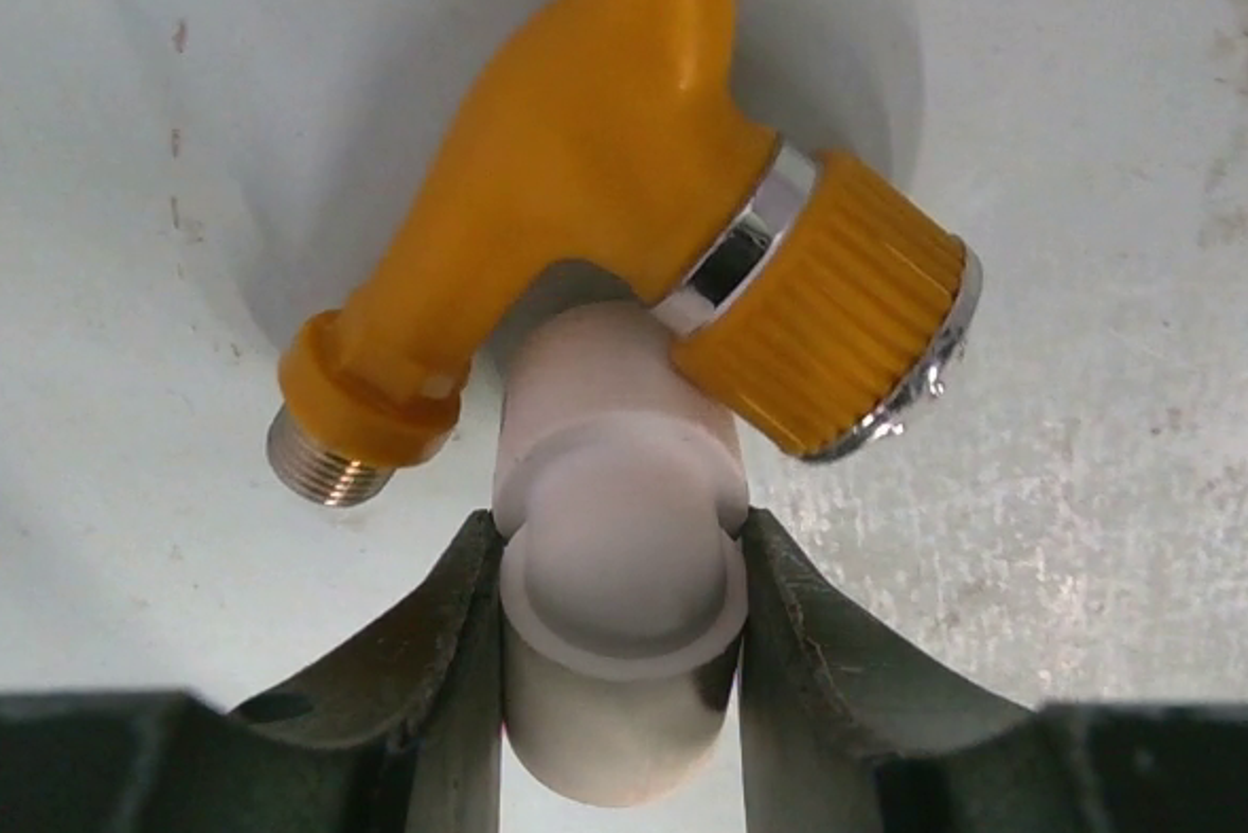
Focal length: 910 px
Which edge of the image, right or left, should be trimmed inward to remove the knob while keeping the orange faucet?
right
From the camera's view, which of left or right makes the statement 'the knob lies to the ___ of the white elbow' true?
right
